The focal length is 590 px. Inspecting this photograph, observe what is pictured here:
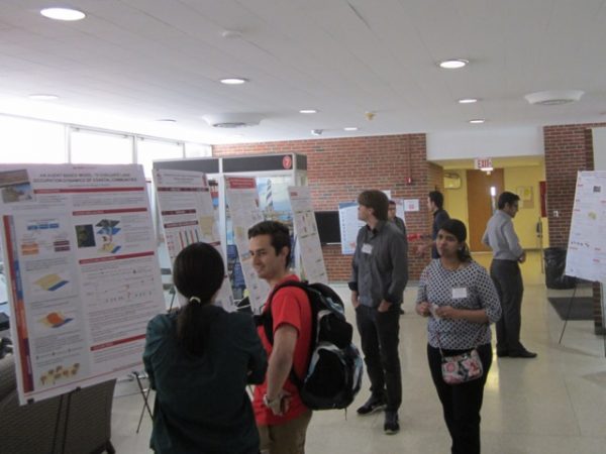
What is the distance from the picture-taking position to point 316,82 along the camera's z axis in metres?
5.88

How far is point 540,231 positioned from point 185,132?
7.68 m

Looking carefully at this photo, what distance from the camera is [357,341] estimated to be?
675cm

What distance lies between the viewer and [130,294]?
280 cm

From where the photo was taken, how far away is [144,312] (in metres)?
2.85

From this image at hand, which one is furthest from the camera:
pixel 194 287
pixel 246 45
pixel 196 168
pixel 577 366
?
pixel 196 168

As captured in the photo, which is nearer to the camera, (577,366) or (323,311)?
(323,311)

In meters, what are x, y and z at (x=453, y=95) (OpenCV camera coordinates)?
(1.76, -1.54, 6.89)

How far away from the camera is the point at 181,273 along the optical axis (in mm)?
1865

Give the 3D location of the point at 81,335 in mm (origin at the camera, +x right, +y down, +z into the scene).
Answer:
(-963, 472, 2566)

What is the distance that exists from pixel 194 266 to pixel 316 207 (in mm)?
9669

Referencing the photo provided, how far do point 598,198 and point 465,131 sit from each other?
5.51 m

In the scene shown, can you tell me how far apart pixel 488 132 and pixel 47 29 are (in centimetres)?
865

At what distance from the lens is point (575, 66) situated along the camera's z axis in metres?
5.50

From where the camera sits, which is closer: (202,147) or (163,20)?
(163,20)

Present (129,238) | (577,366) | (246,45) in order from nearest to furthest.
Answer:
(129,238) → (246,45) → (577,366)

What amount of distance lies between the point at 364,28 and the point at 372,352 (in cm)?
225

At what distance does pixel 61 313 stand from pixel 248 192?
233 centimetres

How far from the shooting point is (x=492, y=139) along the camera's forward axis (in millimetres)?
10875

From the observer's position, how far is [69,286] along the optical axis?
8.39 ft

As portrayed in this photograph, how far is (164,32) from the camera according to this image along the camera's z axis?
399 cm

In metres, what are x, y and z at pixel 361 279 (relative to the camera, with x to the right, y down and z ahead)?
(0.41, 0.37, 4.14)

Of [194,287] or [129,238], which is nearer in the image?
[194,287]
